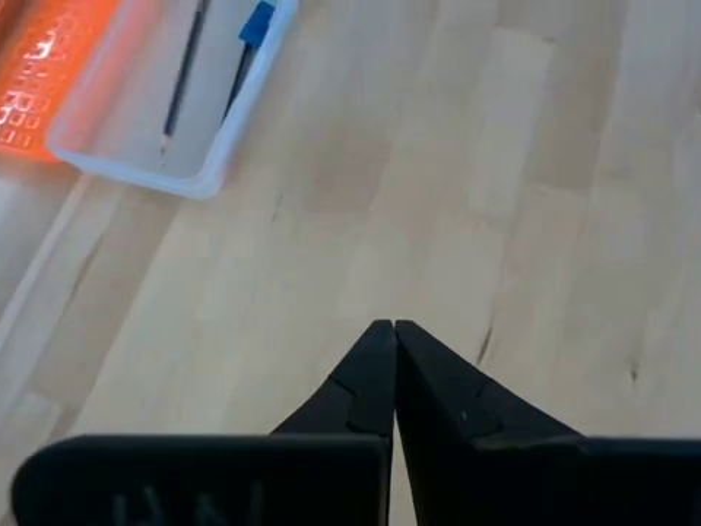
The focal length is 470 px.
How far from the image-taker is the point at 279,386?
0.302 metres

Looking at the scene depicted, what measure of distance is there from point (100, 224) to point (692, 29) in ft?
1.559

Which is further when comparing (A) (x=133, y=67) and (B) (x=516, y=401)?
(A) (x=133, y=67)

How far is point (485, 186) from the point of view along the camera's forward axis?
0.334 m

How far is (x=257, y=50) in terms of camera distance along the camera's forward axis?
1.235 feet

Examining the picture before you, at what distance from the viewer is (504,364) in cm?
29.1

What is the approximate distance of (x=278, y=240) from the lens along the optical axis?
0.337 metres

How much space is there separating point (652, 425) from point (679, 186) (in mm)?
161

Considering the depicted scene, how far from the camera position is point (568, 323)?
295 mm

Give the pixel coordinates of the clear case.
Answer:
(190, 154)

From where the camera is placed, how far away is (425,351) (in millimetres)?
90

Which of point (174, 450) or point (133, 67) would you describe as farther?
point (133, 67)

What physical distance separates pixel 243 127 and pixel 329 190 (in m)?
0.092

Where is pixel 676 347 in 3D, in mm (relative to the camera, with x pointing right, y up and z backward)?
(197, -51, -284)

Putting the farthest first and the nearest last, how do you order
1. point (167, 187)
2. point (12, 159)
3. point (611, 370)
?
1. point (12, 159)
2. point (167, 187)
3. point (611, 370)

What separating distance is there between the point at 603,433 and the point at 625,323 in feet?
0.224

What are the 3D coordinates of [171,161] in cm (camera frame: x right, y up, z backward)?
(-13.9, 7.9, -36.7)

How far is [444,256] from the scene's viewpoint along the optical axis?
1.046 ft
